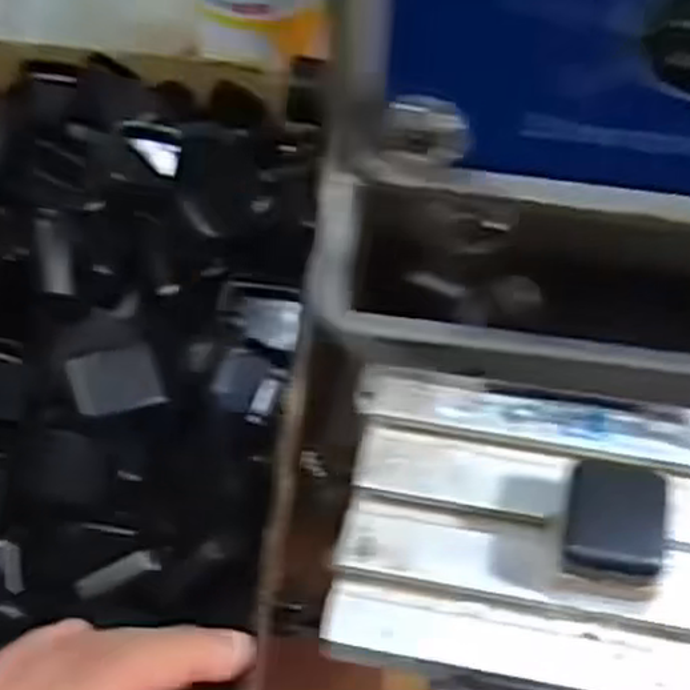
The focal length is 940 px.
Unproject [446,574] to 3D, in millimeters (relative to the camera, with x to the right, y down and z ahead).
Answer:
(38, 87, 346)

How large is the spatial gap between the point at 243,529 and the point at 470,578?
0.138 meters

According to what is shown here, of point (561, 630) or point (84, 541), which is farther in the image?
point (84, 541)

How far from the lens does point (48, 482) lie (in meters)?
0.448

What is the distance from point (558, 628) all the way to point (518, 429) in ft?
0.272

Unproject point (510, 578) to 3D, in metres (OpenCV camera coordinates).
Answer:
(0.062, 0.088, 0.344)

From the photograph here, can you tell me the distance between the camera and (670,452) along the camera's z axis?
380mm

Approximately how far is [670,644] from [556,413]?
102 millimetres

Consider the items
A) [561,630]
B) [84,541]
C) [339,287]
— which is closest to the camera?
[339,287]

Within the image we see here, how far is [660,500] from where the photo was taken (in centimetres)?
33.2

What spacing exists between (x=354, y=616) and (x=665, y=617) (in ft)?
0.383

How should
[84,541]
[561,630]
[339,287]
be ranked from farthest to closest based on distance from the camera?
[84,541], [561,630], [339,287]

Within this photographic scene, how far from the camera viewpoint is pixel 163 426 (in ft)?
1.543

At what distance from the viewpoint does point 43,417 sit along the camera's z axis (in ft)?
1.510

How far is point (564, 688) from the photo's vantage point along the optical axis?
32.3cm

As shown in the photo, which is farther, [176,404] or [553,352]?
[176,404]

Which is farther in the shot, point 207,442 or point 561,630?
point 207,442

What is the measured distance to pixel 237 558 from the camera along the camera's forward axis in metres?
0.434

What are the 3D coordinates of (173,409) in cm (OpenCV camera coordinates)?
(-8.6, 3.3, 47.3)

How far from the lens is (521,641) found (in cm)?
33.7

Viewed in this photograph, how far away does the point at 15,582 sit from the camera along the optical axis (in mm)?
416

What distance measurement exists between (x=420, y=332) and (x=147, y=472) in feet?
1.098
